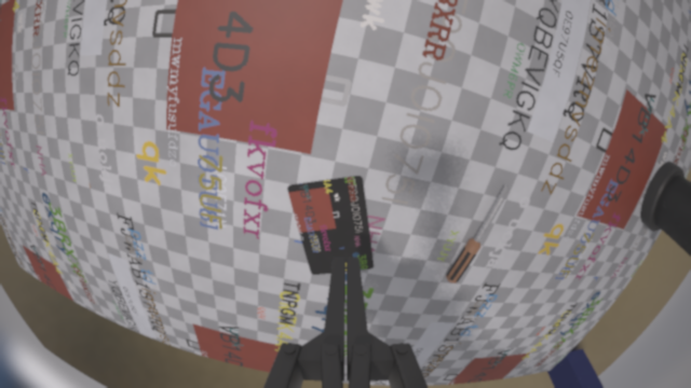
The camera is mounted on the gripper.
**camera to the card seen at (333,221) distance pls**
0.213 meters

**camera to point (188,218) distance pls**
0.214 meters

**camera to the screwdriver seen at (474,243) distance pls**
0.212 meters

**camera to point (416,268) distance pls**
0.236 meters

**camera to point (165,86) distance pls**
0.165 meters

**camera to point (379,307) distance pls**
0.259 meters

